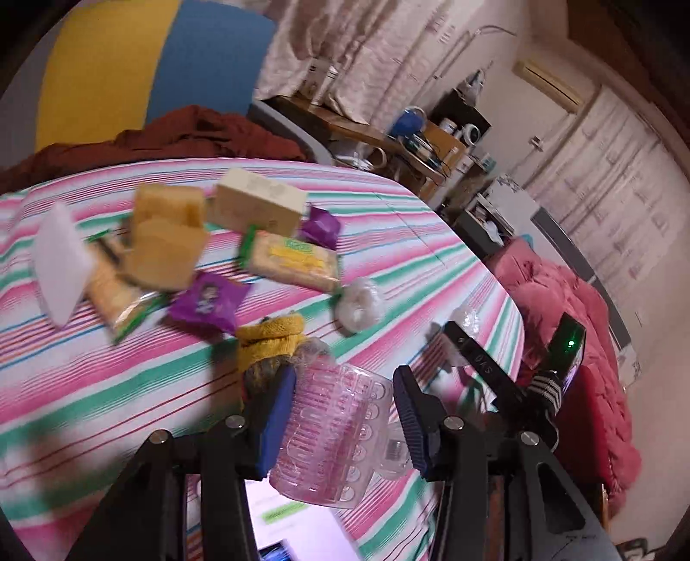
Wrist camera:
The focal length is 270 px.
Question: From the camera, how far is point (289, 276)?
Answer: approx. 25.2 cm

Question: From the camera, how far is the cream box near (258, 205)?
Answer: approx. 24.6 cm

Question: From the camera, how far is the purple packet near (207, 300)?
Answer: approx. 17.1 cm

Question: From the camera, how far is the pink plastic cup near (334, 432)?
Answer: approx. 10.2 cm

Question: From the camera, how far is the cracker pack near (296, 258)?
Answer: approx. 25.8 cm

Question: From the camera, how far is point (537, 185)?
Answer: approx. 202.0 cm

